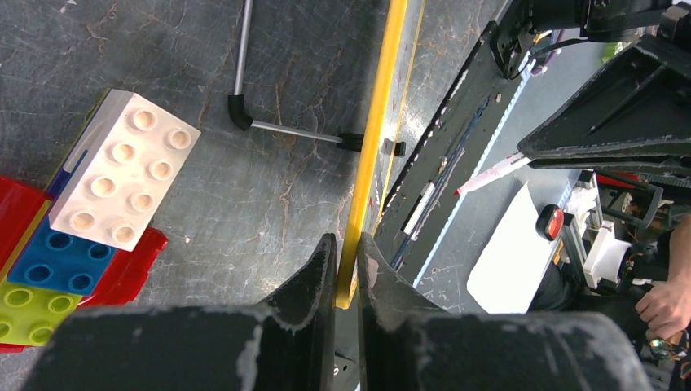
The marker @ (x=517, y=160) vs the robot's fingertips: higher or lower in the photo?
higher

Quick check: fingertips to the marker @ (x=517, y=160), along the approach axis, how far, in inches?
3.3 in

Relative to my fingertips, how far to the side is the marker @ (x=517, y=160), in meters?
right by 0.112 m

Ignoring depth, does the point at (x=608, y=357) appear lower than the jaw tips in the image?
yes

